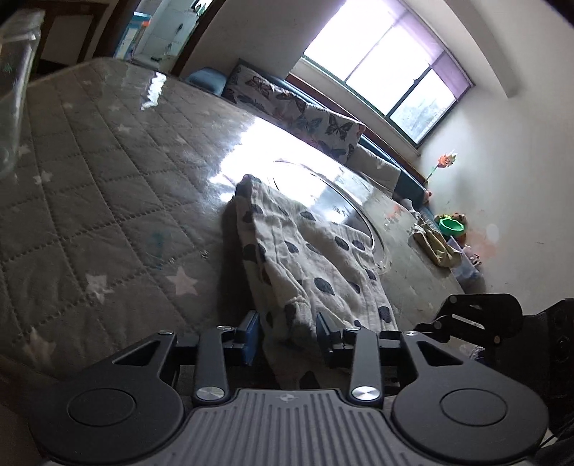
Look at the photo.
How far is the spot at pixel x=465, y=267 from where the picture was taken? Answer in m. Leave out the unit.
1.946
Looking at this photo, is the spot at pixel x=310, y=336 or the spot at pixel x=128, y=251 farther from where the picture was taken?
spot at pixel x=128, y=251
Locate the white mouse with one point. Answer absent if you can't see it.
absent
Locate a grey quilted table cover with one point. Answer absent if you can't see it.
x=107, y=186
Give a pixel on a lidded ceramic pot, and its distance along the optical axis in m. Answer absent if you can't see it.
absent
